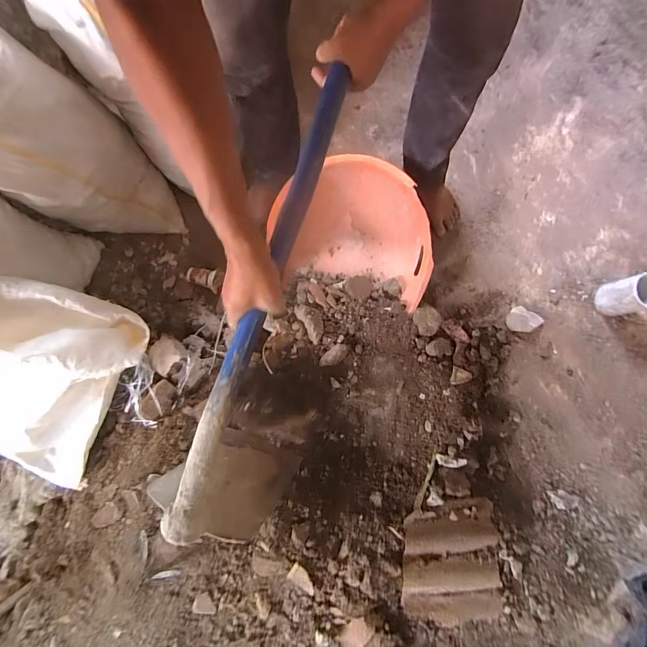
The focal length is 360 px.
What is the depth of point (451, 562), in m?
0.774
